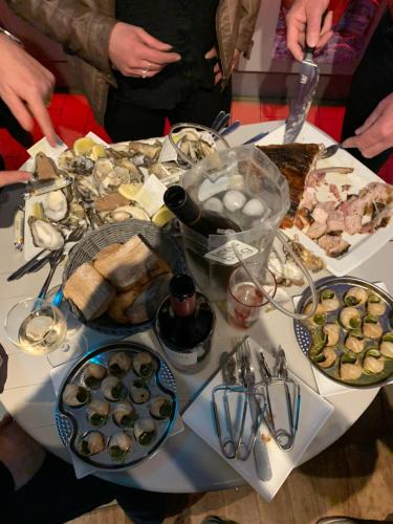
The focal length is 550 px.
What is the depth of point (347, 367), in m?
0.856
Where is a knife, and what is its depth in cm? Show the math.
Position in the image: (303, 92)
Edges: (289, 143), (327, 8)
Size in the image = sqrt((327 - 289)^2 + (143 - 8)^2) = 140 px
Real size ≈ 27.8 cm
Depth = focal length * real size / size in the image = 550 * 27.8 / 140 = 109.2 cm
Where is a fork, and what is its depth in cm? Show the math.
Position in the image: (255, 410)
Edges: (245, 340), (264, 480)
Size in the image = sqrt((264 - 245)^2 + (480 - 340)^2) = 141 px
Real size ≈ 20.5 cm
Depth = focal length * real size / size in the image = 550 * 20.5 / 141 = 80.0 cm
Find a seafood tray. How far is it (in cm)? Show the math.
Position in the image: (104, 186)
Edges: (24, 223), (211, 139)
Size in the image = sqrt((211 - 24)^2 + (223 - 139)^2) = 205 px
Real size ≈ 38.2 cm
Depth = focal length * real size / size in the image = 550 * 38.2 / 205 = 102.5 cm
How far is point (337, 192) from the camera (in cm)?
105.6
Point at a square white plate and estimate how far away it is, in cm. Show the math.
Position in the image: (277, 457)
Edges: (182, 419), (314, 436)
Size in the image = sqrt((314 - 182)^2 + (436 - 419)^2) = 133 px
Real size ≈ 19.8 cm
Depth = focal length * real size / size in the image = 550 * 19.8 / 133 = 81.9 cm
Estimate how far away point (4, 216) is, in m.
1.035
